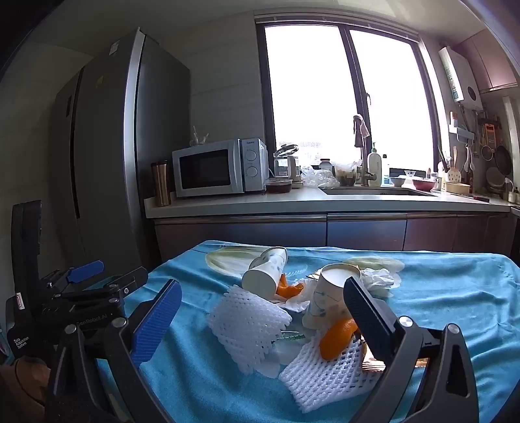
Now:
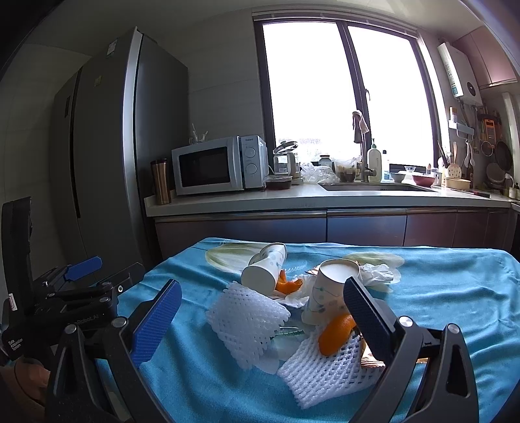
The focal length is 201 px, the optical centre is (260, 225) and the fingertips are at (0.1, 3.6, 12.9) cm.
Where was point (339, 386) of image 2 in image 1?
[340, 390]
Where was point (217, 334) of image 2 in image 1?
[217, 338]
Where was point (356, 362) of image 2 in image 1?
[357, 366]
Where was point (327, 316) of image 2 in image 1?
[328, 320]
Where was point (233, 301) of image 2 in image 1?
[234, 305]
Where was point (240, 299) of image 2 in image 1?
[241, 303]
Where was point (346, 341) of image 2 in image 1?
[347, 345]
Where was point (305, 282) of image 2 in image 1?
[305, 286]
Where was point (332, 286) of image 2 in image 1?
[334, 291]
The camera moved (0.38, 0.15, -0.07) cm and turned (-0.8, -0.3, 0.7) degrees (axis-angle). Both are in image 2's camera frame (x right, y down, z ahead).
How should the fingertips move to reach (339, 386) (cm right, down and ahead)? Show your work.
Same point in image 1: (340, 390)
Lens distortion: too large to triangulate
Depth: about 12.8 cm
Right of the camera: about 7.2 cm
Down from the camera: about 14.8 cm
Offset = (right, down, depth) - fingertips = (7.2, 14.8, 12.8) - (0.1, 3.6, 12.9) = (7.1, 11.2, -0.1) cm
Between the fingers? no
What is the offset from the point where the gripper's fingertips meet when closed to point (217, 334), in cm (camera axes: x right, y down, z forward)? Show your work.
Same point in image 1: (217, 338)
Lens distortion: too large to triangulate
Depth: about 22.6 cm
Right of the camera: about -5.6 cm
Down from the camera: about 14.0 cm
Offset = (right, down, depth) - fingertips = (-5.6, 14.0, 22.6) - (0.1, 3.6, 12.9) = (-5.7, 10.4, 9.7) cm
Between the fingers? no
